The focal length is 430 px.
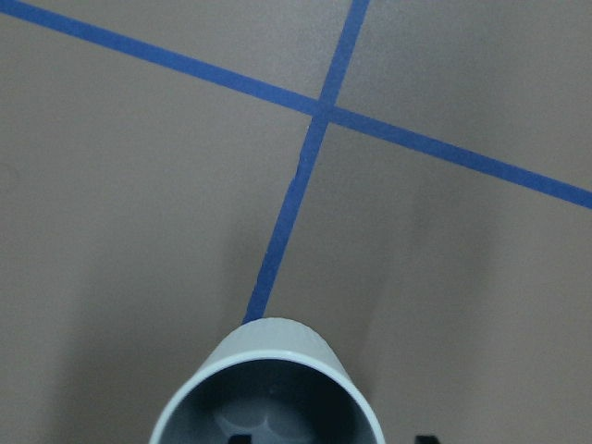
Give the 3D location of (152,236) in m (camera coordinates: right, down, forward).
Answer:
(-0.081, 0.009, 0.239)

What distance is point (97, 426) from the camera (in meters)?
0.231

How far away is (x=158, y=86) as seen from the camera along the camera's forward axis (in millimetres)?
245

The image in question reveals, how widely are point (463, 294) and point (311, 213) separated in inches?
3.88

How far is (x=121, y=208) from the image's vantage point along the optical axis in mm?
239

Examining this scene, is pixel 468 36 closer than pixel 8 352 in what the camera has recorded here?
No

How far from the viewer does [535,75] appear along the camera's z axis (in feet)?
0.832

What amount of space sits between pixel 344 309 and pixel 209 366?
11.3cm

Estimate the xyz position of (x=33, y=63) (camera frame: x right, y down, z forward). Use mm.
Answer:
(-150, -90, 243)

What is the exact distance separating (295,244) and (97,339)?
0.394 ft

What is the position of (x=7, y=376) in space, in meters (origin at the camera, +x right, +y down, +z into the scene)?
(-0.157, 0.084, 0.231)

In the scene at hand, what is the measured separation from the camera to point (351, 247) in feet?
0.797

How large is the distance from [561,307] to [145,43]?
28.3cm

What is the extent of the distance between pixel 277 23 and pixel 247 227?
12.0 centimetres

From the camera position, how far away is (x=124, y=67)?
245mm

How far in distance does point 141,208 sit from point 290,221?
84 mm

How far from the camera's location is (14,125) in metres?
0.240

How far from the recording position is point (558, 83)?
0.254m

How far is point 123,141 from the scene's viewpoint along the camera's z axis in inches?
9.53
